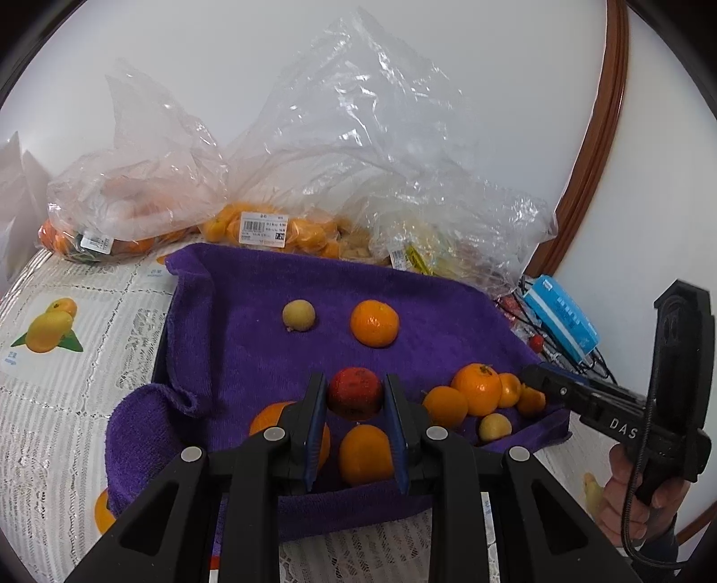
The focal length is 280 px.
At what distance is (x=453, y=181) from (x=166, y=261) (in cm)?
26.6

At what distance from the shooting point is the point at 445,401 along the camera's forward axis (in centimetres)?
17.5

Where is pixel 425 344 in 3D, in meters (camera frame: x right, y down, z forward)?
(0.070, 0.032, 0.262)

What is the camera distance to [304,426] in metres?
0.08

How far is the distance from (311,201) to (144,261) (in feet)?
0.61

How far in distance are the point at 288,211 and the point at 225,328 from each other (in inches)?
5.97

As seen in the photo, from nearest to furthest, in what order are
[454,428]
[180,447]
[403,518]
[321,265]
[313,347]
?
[180,447] < [403,518] < [454,428] < [313,347] < [321,265]

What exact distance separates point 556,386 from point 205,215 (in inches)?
10.99

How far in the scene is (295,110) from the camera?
0.16m

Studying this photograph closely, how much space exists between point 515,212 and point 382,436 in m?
0.20

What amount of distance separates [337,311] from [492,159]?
0.43 meters

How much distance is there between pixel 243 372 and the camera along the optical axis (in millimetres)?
169

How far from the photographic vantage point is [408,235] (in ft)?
0.99

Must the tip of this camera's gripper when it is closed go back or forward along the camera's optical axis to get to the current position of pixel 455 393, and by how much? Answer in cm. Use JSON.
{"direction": "forward", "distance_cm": 5.0}

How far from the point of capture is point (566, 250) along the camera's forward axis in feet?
1.76

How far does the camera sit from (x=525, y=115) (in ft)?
1.17

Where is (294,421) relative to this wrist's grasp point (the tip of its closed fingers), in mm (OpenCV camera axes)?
(-20, 2, -44)

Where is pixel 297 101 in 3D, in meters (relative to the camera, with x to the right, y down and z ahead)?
(-0.043, -0.159, 0.161)

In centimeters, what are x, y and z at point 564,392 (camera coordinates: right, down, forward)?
(14.5, 5.5, 14.2)

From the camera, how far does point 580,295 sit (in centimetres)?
50.5

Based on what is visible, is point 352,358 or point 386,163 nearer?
point 386,163

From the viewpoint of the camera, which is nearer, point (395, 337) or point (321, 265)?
point (395, 337)

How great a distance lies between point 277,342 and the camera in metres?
0.20

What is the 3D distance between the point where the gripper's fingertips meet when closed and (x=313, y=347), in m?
0.09

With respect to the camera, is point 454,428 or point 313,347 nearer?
point 454,428

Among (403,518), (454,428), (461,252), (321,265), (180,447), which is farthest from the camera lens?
(461,252)

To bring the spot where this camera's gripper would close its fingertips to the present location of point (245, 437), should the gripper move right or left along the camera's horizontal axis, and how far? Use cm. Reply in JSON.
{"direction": "left", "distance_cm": 6.1}
